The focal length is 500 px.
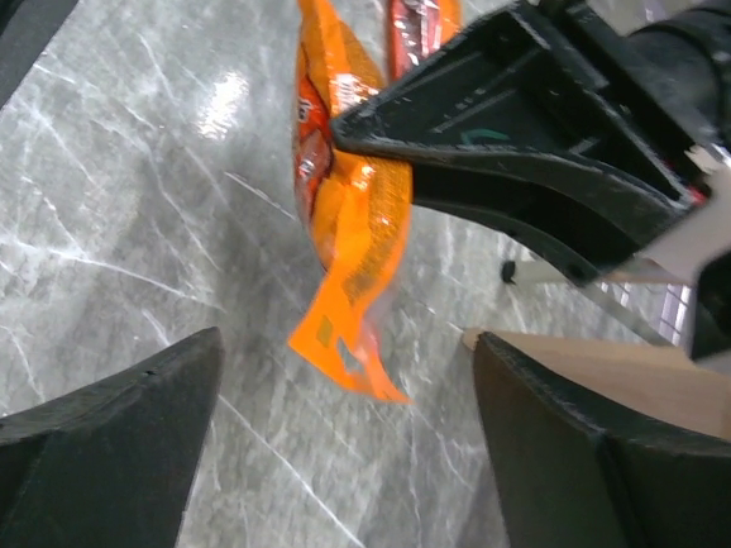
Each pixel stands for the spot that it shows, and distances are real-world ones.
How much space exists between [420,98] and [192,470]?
5.78 inches

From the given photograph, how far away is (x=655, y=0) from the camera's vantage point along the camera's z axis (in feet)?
2.178

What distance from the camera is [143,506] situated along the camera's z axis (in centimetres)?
9.7

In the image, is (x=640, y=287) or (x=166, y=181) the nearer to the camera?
(x=166, y=181)

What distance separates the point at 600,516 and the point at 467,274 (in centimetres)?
38.2

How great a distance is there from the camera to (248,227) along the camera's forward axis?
316mm

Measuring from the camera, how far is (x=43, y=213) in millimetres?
248

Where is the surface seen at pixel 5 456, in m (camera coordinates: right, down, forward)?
(-0.045, 0.023, 0.061)

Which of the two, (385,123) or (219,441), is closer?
(385,123)

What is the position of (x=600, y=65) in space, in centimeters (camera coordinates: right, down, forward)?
(8.4, -7.4, 17.8)

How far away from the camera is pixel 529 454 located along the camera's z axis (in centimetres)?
9.6

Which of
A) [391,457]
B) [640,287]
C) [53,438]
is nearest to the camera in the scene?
[53,438]

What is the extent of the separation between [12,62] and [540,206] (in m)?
0.260

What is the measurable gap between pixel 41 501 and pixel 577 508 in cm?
7.7

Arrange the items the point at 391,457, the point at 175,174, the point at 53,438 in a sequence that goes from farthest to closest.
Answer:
the point at 391,457
the point at 175,174
the point at 53,438

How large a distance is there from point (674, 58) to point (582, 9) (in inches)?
1.62

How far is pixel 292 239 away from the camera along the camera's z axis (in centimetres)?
33.6

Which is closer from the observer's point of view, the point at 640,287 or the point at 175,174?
the point at 175,174

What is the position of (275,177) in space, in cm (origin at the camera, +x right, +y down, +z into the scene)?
(-6.0, -6.3, 32.8)

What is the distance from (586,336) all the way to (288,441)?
0.387m

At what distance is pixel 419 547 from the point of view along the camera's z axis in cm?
40.4

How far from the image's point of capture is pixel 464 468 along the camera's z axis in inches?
17.29

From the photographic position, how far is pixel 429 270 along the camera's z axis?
1.359 ft
